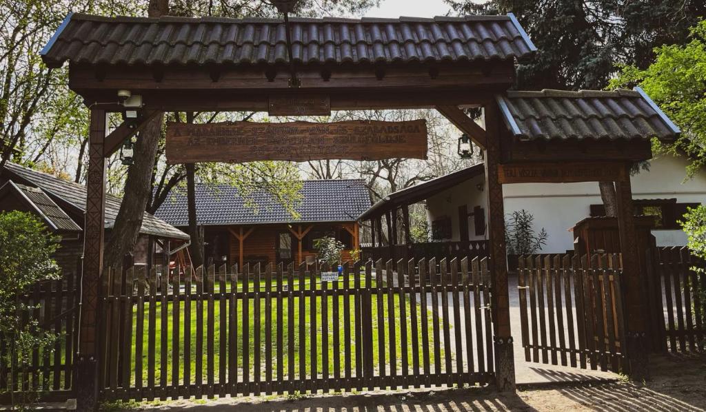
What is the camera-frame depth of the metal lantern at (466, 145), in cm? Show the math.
Edges: (465, 133), (464, 159)
Actual span parallel to the image plane: about 39.2 cm
Span in the image = sqrt((465 - 464)^2 + (159 - 133)^2) = 26 px
Focal length: about 450 px
Depth = focal length * actual span / span in the image = 450 * 39.2 / 26 = 678.5 cm
